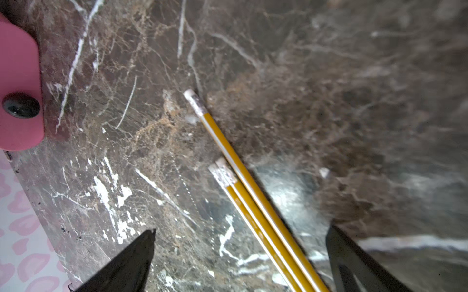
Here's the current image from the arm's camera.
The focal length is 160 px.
How much do the fingers need to go left or right to get in line with the pencils at pixel <255, 205>, in metres? I'd say 0.012 m right.
Robot, how far forward along the gripper's pointing direction is the pencils at pixel <255, 205> from your fingertips, in metres? That'd be 0.024 m.
